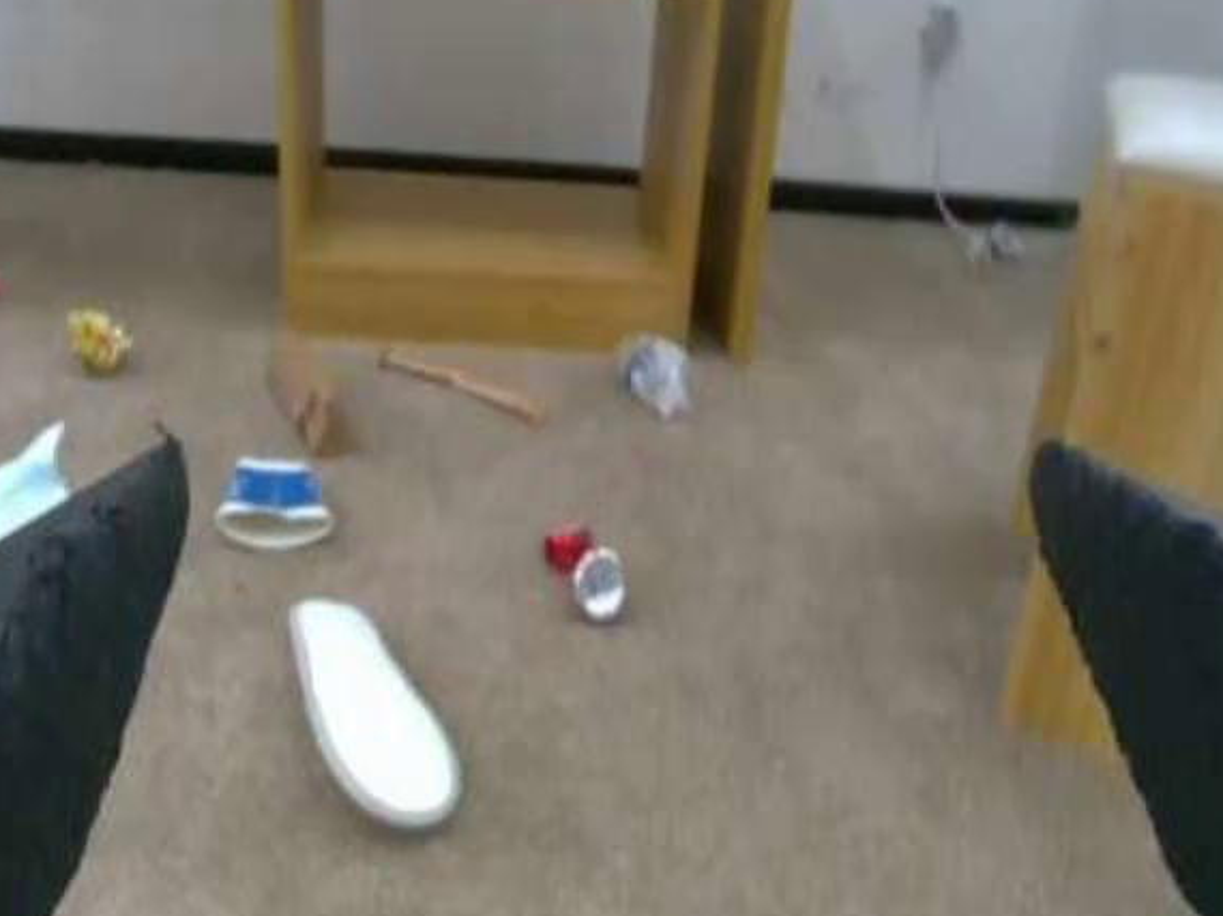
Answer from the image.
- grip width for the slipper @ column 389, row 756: 9 cm.
